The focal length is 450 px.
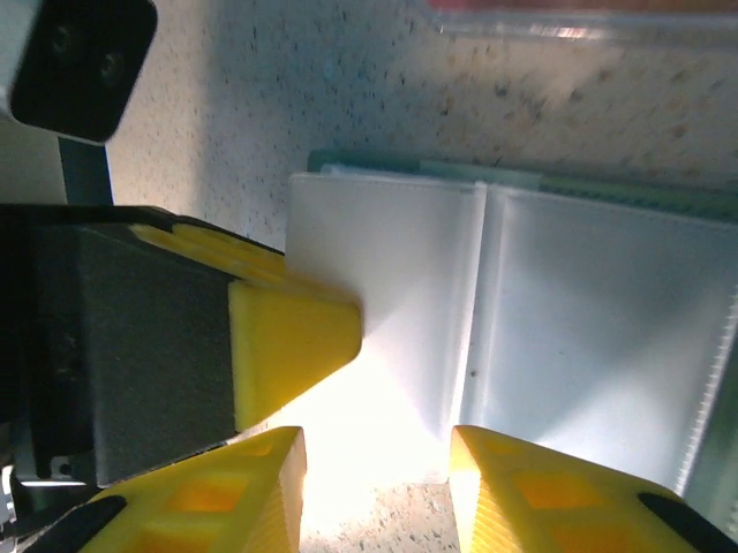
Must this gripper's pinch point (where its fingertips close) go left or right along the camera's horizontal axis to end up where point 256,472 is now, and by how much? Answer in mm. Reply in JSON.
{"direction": "left", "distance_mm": 19}

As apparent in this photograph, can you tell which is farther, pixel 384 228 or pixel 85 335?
pixel 384 228

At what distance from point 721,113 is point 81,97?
5.80 inches

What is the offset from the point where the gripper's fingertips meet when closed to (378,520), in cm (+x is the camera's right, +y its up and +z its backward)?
(0.2, -7.7, -11.6)

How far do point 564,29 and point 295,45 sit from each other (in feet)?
0.40

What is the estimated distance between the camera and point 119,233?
0.10m

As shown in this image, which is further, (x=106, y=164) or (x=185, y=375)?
(x=106, y=164)

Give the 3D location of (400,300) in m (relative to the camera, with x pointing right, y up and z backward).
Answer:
(0.008, -0.005, -0.128)

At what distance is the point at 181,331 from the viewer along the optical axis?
0.10 meters

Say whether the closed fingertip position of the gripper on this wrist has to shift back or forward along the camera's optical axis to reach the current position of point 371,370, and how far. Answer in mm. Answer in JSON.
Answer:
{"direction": "forward", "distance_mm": 42}

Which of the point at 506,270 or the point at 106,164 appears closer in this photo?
the point at 506,270

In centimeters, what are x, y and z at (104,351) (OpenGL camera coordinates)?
(-5.9, -1.6, -9.9)

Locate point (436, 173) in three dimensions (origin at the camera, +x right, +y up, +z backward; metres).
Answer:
(0.021, 0.034, -0.141)

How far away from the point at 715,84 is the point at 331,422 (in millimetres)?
127

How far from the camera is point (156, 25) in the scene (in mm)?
133

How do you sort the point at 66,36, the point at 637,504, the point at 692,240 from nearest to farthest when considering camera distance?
1. the point at 637,504
2. the point at 692,240
3. the point at 66,36

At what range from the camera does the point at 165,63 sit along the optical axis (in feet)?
1.03

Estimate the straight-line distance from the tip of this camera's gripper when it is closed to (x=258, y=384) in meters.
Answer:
0.03

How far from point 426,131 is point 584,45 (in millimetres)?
52

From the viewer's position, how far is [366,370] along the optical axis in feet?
0.45

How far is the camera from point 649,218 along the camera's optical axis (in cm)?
9.0

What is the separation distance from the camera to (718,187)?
87mm

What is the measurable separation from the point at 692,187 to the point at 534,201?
0.104ft

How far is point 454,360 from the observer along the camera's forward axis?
5.26 inches

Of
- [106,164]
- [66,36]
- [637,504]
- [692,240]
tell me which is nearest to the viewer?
[637,504]

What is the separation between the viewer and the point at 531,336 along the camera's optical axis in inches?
4.60

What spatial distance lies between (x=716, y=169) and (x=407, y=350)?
0.275 ft
